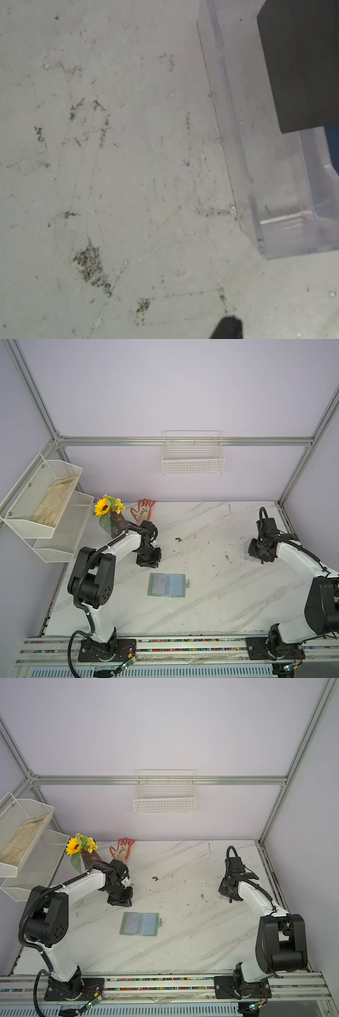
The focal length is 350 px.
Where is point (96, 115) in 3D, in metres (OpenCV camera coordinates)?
(-0.034, -0.027, 0.203)

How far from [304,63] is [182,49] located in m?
0.08

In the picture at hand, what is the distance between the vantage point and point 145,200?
19.8 cm

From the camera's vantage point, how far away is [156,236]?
19.8cm

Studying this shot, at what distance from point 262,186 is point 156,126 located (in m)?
0.06

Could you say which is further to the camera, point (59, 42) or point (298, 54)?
point (59, 42)

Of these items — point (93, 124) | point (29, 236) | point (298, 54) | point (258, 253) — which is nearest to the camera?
point (298, 54)

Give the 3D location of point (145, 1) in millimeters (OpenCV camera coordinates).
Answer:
(-11, -79, 185)

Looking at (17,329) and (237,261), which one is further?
(17,329)

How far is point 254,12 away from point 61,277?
164 millimetres

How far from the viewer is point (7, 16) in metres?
0.22

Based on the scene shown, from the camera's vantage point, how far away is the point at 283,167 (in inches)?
6.59

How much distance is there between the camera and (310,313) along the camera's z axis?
0.560 feet

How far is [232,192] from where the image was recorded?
17.9cm

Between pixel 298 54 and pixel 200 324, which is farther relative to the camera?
pixel 200 324

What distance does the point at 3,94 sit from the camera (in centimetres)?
22.1

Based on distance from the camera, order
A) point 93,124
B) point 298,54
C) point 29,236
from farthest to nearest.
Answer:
point 29,236, point 93,124, point 298,54

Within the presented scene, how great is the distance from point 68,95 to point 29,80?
23mm

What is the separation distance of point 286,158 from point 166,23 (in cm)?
8.7

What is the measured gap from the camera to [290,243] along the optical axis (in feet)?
0.56

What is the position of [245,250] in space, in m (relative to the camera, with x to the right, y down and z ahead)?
(0.039, 0.038, 0.180)

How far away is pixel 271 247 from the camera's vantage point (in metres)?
0.17
